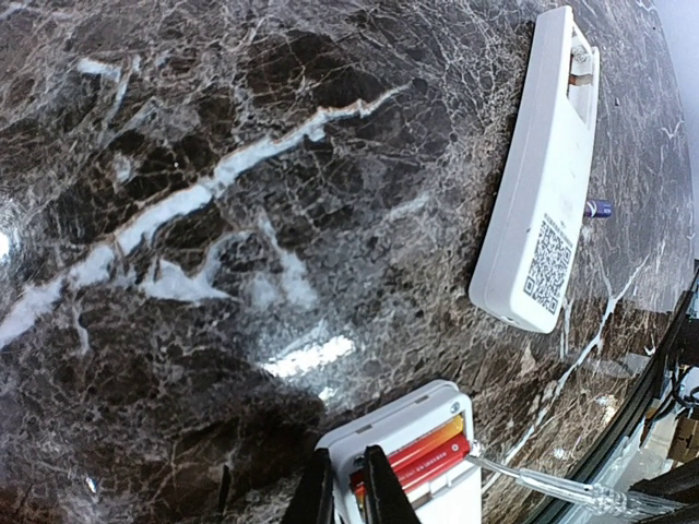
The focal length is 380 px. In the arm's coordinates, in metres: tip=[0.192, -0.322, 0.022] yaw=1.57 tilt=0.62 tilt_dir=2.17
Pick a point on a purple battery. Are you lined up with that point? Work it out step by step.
Purple battery: at (595, 207)
Going straight down, the gripper lands at: (349, 462)
Offset right in the picture ≈ 0.144 m
Offset up in the picture ≈ 0.073 m
Picture right, in the arm's axes = (cos(yaw), sin(yaw)) = (cos(1.57), sin(1.57)) = (0.001, 1.000)
Picture up, in the arm's axes = (-sin(yaw), cos(yaw)) = (-1.000, 0.001)
Move = offset right × picture right + offset up × picture up = 0.144 × (0.001, 1.000) + 0.073 × (-1.000, 0.001) = (-0.073, 0.144) m
Target = tip + move = (0.192, -0.322) + (-0.073, 0.144) = (0.119, -0.178) m
Length of the move = √((-0.073)² + 0.144²) = 0.161 m
Lined up (within 0.02 m)? 0.161 ≥ 0.02, so no
